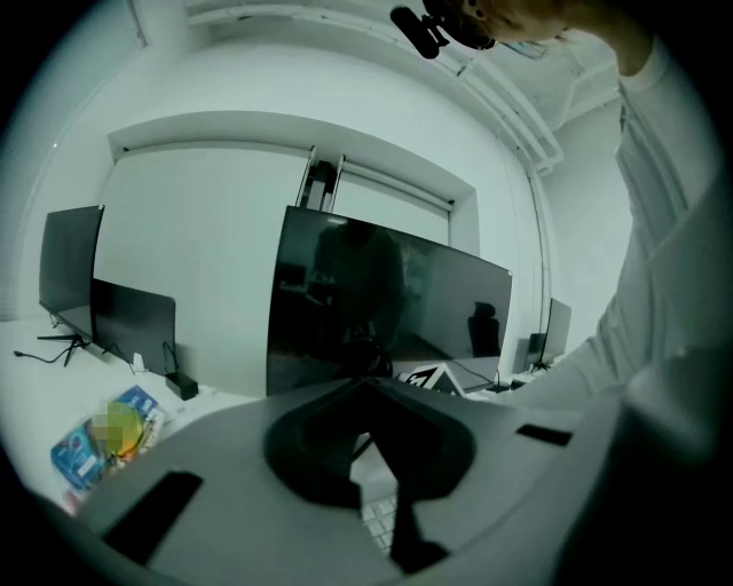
Of pixel x=418, y=215 and pixel x=452, y=284, nearest the camera position is pixel x=452, y=284.
When pixel x=205, y=288 and pixel x=419, y=330 are compared by distance to the camera, the closer is pixel x=419, y=330.
Between pixel x=244, y=193 and pixel x=339, y=294, the greater distance from the camera belongs to pixel x=244, y=193.
In this image, the depth of pixel x=249, y=263 is roughly 576 mm.
The vector from pixel x=452, y=284 to pixel x=244, y=193 has a length of 817 mm.
Taking depth into account, pixel x=419, y=330 and pixel x=418, y=215 are 778 mm apart.
